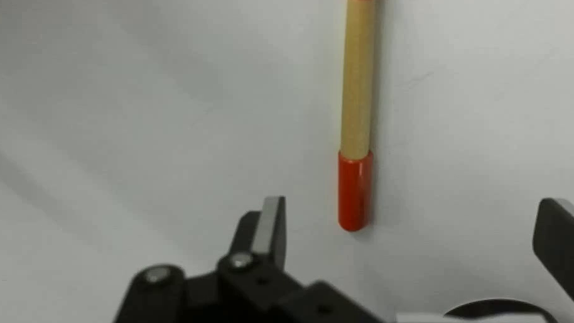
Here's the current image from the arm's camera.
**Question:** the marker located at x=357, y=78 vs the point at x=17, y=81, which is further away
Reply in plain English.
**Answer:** My answer is the point at x=17, y=81.

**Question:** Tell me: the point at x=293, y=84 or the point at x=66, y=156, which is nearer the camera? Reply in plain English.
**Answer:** The closer one is the point at x=293, y=84.

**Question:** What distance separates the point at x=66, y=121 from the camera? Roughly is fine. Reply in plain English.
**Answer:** That's 25 cm.

